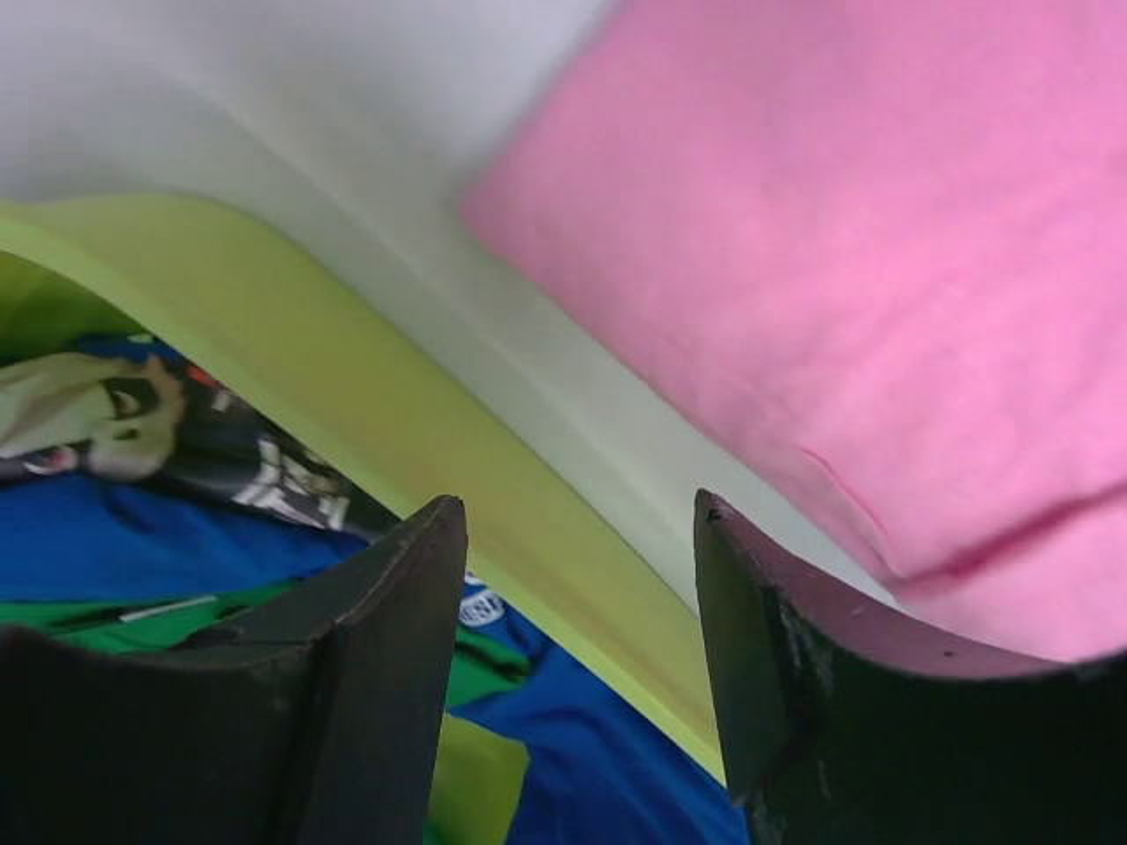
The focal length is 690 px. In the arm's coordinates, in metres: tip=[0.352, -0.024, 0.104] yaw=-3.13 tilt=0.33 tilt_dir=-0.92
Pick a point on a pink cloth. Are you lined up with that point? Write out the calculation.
Pink cloth: pixel (835, 219)
Going straight down, the gripper lands at: (633, 331)
Offset right in the picture ≈ 0.053 m
Offset up in the picture ≈ 0.039 m
Picture right, in the arm's axes = (cos(yaw), sin(yaw)) = (cos(-3.13), sin(-3.13)) = (-1.000, -0.012)
Picture up, in the arm's axes = (-sin(yaw), cos(yaw)) = (0.012, -1.000)
Move = offset right × picture right + offset up × picture up = 0.053 × (-1.000, -0.012) + 0.039 × (0.012, -1.000) = (-0.053, -0.040) m
Target = tip + move = (0.352, -0.024) + (-0.053, -0.040) = (0.299, -0.064) m
Length of the move = √((-0.053)² + (-0.040)²) = 0.066 m
Lined up (within 0.02 m)? 0.066 ≥ 0.02, so no
